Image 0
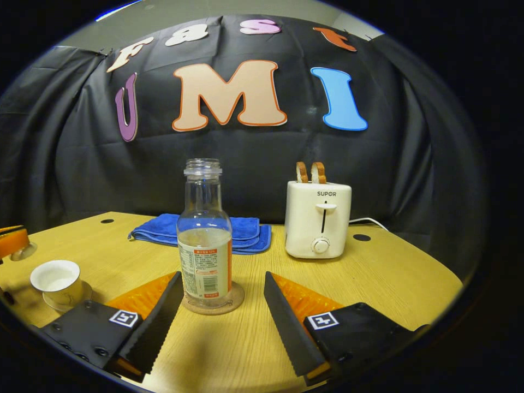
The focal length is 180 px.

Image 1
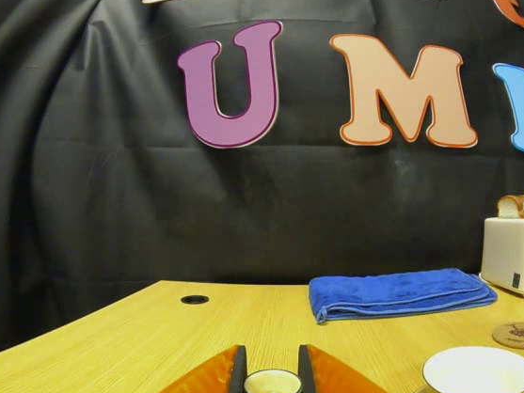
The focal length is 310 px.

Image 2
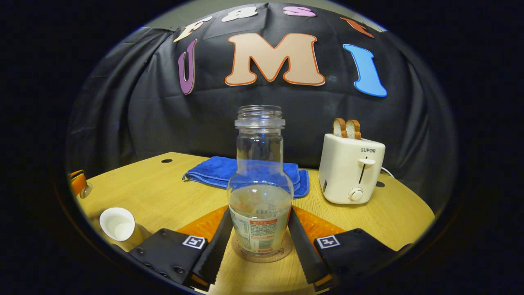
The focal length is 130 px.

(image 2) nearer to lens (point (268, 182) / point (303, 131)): point (268, 182)
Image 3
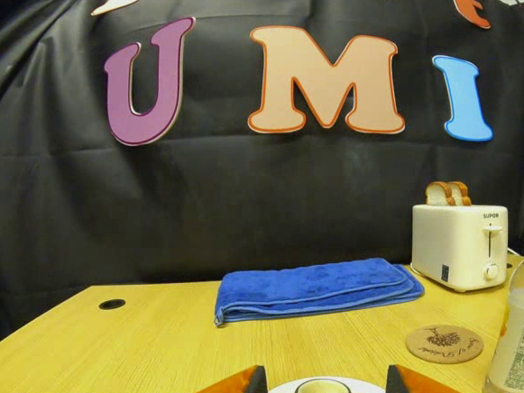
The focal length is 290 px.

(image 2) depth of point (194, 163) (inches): 20
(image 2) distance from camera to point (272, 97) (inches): 17
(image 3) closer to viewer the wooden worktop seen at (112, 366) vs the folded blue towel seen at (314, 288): wooden worktop
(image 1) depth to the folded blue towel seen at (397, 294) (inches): 18
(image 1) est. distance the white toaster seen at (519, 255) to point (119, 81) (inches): 39
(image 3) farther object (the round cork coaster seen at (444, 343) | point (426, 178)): point (426, 178)
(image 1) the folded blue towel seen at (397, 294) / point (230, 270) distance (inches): 14
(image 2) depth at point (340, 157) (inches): 9
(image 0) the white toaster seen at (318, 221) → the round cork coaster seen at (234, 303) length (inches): 8
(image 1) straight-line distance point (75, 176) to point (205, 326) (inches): 19
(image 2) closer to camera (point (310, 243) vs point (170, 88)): point (310, 243)
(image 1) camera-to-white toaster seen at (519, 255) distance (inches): 15
